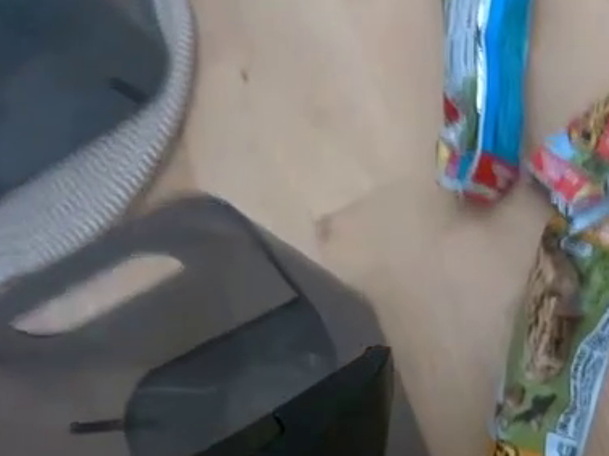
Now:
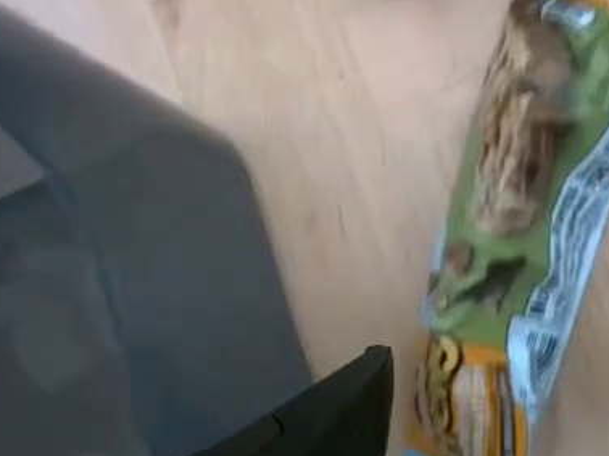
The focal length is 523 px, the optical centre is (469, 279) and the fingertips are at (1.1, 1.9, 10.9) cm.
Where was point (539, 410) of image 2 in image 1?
out of view
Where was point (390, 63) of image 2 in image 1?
[465, 264]
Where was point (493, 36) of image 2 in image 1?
[532, 251]
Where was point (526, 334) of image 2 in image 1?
[556, 443]
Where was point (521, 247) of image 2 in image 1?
[552, 388]
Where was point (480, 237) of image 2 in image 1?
[528, 382]
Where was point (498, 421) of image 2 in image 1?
out of view
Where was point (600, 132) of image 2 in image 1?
[598, 318]
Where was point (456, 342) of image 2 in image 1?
[514, 447]
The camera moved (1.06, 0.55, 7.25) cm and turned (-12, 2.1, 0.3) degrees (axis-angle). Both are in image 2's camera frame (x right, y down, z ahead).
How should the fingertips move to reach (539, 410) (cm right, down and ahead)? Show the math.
Same point in image 1: out of view, so can't triangulate
Depth: about 12.5 cm
Right of the camera = (x - centre x) * depth / focal length = (539 - 469) * 12.5 / 523 = 1.7 cm
Down from the camera = (y - centre y) * depth / focal length = (410 - 279) * 12.5 / 523 = 3.1 cm
Offset = (right, down, depth) - fingertips = (1.7, 3.1, 12.5) - (1.1, 1.9, 10.9) = (0.6, 1.2, 1.6) cm
Is that point where the fingertips would close? maybe
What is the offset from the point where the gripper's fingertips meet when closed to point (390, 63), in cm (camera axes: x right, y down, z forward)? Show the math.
Same point in image 1: (465, 264)
Lens distortion: small
With the camera's turn undone = (465, 264) rotated by (12, -2.1, -0.3) degrees = (445, 152)
Disparity in y = 152 - 63 = 89 px
Pixels from centre = 152 - 279 = -127 px
Depth = (focal length * move down - pixels from centre * move ahead) / disparity = (523 * 0.55 - (-127) * 7.25) / 89 = (287.65 - (-920.75)) / 89 = 1208.4 / 89 = 13.6 cm
Right of the camera = (x - centre x) * depth / focal length = (390 - 469) * 13.6 / 523 = -2.1 cm
Down from the camera = (y - centre y) * depth / focal length = (63 - 279) * 13.6 / 523 = -5.6 cm
Offset = (right, down, depth) - fingertips = (-2.1, -5.6, 13.6) - (1.1, 1.9, 10.9) = (-3.2, -7.5, 2.7) cm
Is that point where the fingertips would close? no
